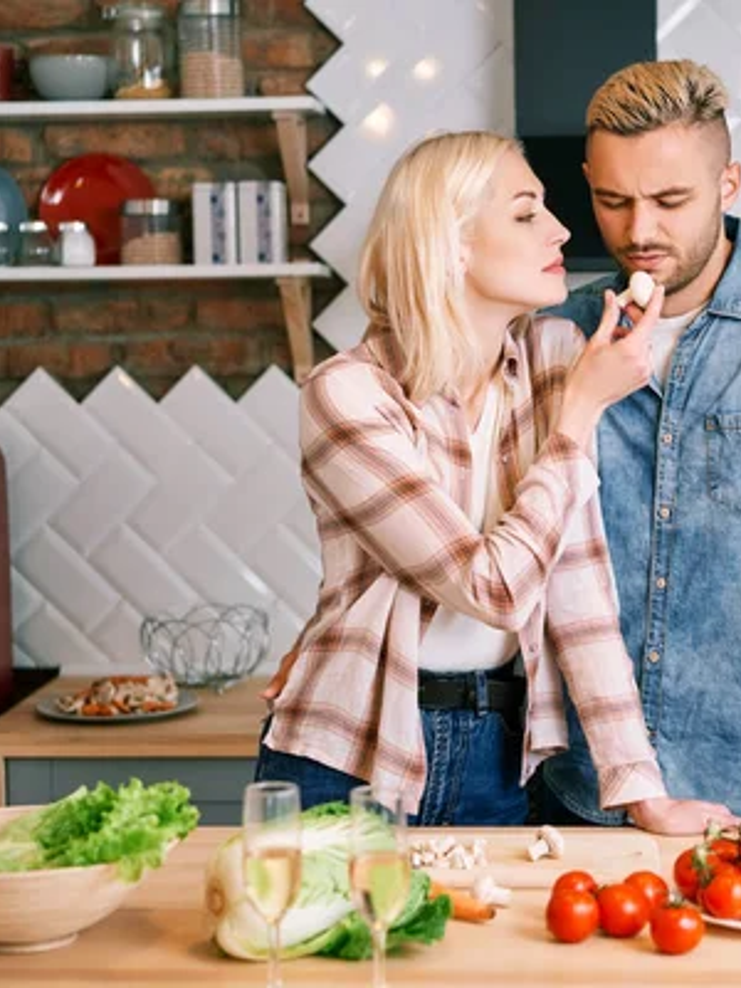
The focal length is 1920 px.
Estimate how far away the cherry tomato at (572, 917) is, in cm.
194.7
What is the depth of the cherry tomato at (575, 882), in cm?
199.2
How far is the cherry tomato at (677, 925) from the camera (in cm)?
190.5
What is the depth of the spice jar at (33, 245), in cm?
410.9
